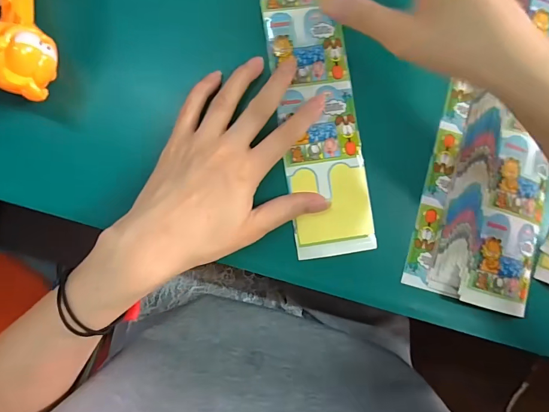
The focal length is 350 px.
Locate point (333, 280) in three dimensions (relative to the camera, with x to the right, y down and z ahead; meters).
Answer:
(0.046, 0.058, 0.281)

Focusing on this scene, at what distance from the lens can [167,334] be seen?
35.7 cm

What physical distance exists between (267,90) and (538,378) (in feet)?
2.318

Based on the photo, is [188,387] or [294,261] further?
[188,387]

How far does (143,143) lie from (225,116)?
10.5 cm

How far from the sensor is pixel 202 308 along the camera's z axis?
1.260 ft

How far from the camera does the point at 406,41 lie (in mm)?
210

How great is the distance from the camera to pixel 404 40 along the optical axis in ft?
0.691

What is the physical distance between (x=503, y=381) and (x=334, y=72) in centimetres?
70.0

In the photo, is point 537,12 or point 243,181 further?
point 537,12

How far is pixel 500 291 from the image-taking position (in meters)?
0.272

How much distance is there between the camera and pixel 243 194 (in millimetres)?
240

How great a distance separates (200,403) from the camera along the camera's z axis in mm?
309

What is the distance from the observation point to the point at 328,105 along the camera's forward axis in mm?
280

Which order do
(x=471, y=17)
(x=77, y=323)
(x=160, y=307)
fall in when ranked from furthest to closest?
(x=160, y=307) → (x=77, y=323) → (x=471, y=17)

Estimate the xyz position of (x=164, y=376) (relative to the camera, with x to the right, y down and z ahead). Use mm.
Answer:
(-97, 150, 319)

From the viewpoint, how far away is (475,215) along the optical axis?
0.273 m

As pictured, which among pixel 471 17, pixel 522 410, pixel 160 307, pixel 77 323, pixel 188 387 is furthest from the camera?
pixel 522 410

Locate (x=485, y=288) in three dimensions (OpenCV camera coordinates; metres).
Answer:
(0.158, 0.062, 0.270)

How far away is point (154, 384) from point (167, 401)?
19 millimetres

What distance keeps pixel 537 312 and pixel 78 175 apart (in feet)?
1.262

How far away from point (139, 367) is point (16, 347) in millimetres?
102

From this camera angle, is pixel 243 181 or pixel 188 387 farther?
pixel 188 387
